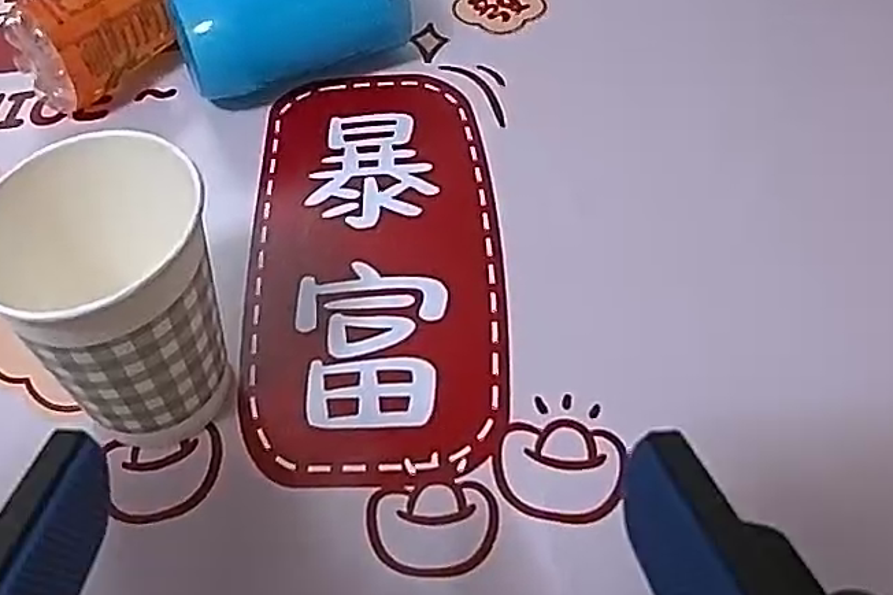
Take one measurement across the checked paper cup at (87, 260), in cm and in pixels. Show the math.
Actual span ≈ 9.4 cm
Edges: (69, 139), (115, 433)
Span in the image = √((115 − 69)² + (433 − 139)²) = 298 px
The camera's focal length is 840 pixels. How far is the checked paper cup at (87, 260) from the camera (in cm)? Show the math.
Depth = focal length × actual span / span in the image = 840 × 9.4 / 298 = 26.5 cm
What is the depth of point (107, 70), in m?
0.384
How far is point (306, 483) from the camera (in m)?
0.255
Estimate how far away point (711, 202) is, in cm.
32.2
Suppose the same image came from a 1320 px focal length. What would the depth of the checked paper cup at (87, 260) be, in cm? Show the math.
Depth = focal length × actual span / span in the image = 1320 × 9.4 / 298 = 41.6 cm
